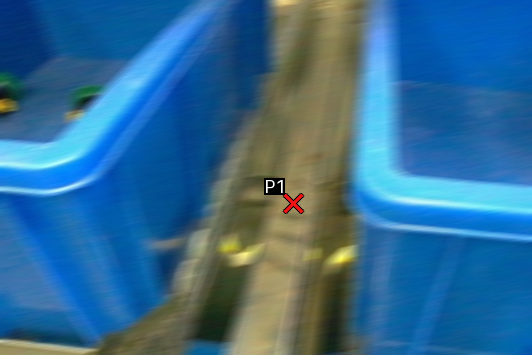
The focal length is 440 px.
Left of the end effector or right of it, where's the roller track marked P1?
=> Left
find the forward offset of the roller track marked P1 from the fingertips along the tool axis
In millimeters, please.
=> 272 mm
